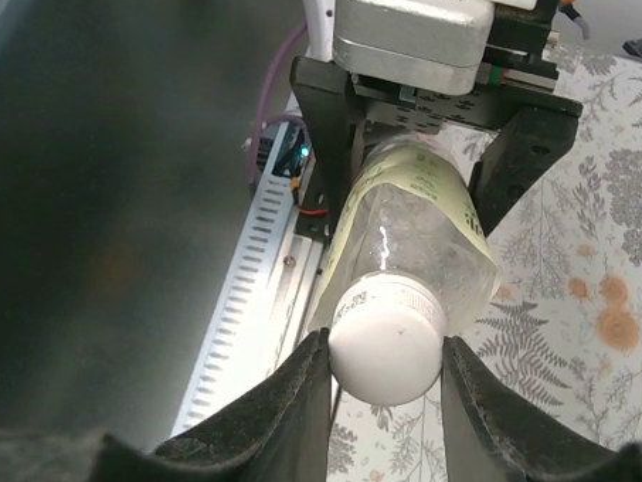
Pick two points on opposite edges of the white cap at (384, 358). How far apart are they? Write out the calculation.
True size ~ 3.4 cm
Opposite edges: (379, 404), (394, 273)
Apparent size = sqrt((394 - 379)**2 + (404 - 273)**2) = 132 px
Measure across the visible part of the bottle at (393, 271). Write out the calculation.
True size ~ 5.4 cm
Opposite edges: (333, 238), (476, 317)
Apparent size = sqrt((476 - 333)**2 + (317 - 238)**2) = 163 px
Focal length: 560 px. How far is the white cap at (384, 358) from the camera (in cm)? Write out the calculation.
Distance = focal length * true size / apparent size = 560 * 3.4 / 132 = 14.4 cm
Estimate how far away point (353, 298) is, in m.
0.143
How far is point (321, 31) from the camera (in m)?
0.442
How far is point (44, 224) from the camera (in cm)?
53.1
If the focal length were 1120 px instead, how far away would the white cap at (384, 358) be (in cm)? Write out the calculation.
Distance = focal length * true size / apparent size = 1120 * 3.4 / 132 = 28.8 cm
